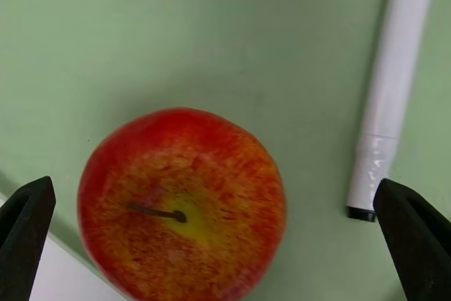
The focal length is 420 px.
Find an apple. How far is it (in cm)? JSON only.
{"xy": [182, 196], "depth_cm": 14.4}
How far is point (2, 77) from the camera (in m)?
0.226
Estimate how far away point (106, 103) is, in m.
0.215
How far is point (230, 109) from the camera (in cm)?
20.2
